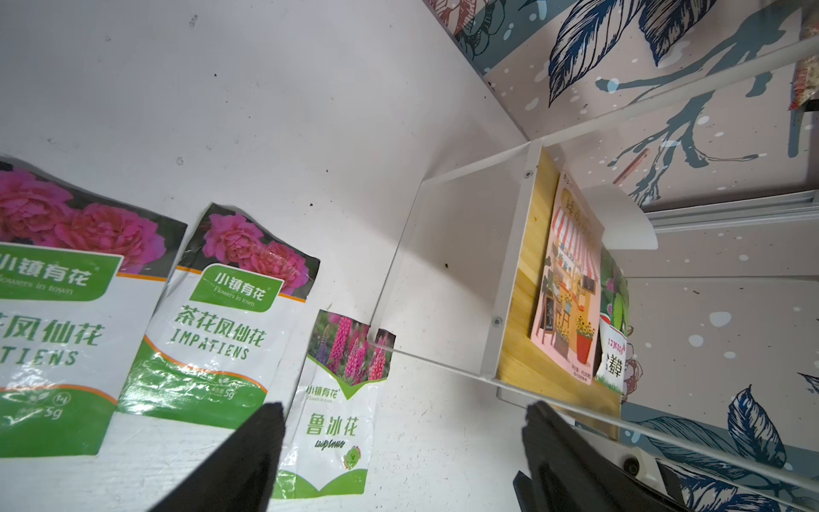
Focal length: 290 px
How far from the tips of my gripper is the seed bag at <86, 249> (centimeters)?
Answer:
22.8
